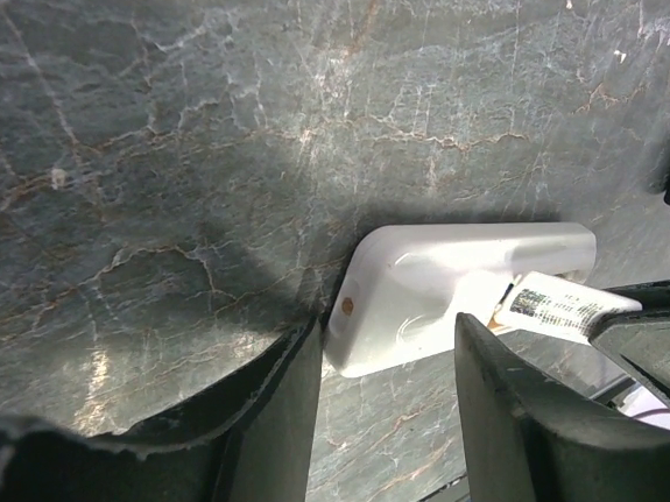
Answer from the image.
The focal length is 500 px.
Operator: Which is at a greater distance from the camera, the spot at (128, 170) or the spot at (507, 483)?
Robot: Comparing the spot at (128, 170) with the spot at (507, 483), the object at greater depth is the spot at (128, 170).
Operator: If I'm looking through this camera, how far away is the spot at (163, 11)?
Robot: Seen from the camera, the spot at (163, 11) lies at a depth of 83 millimeters.
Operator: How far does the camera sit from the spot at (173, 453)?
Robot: The distance from the camera to the spot at (173, 453) is 48 millimeters.
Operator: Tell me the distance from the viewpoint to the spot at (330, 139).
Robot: The estimated depth of the spot at (330, 139) from the camera is 116 millimeters.
